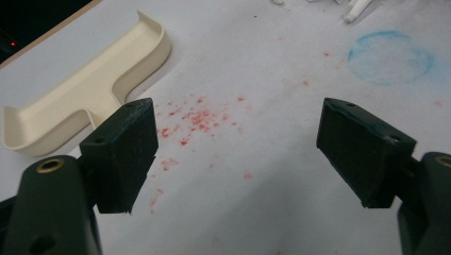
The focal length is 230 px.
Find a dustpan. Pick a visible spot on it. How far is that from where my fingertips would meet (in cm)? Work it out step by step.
Where the fingertips would meet: at (235, 117), depth ≈ 10.8 cm
Dustpan: at (90, 100), depth ≈ 22.1 cm
Forward = object depth − fingertip depth = 22.1 − 10.8 = 11.3 cm
Right of the fingertips ≈ -13.4 cm
Down from the fingertips ≈ -2.2 cm
Total distance = √(forward² + right² + down²) = √(11.3² + (-13.4)² + (-2.2)²) = 17.7 cm
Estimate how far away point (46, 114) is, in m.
0.231
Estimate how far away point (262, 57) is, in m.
0.182
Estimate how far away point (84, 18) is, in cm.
34.3
